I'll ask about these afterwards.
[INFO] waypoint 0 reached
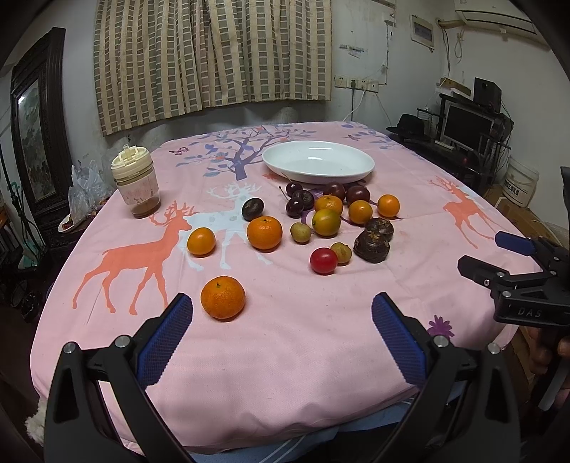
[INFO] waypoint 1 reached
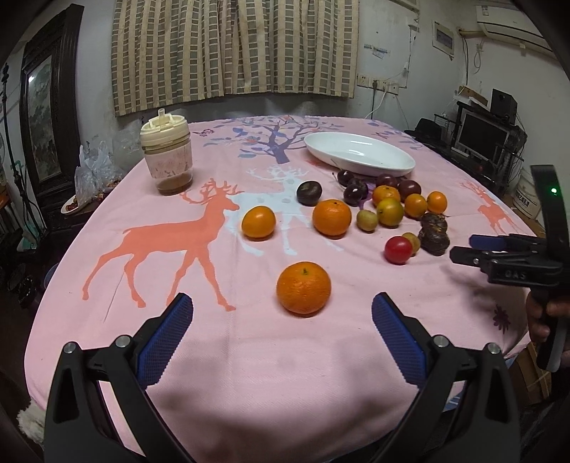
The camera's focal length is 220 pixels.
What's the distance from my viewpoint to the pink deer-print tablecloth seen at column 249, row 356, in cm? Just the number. 13.8
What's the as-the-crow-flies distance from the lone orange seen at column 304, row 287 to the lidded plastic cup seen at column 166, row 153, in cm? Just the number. 27.2
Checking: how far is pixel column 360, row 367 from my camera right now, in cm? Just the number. 12.6
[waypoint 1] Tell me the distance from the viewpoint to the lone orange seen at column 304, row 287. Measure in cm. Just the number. 15.8
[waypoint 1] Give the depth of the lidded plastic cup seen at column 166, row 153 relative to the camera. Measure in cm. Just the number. 27.6
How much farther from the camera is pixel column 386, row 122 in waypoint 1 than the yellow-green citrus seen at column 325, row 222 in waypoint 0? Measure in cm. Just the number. 99.2
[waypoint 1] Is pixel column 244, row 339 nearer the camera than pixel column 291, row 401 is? No
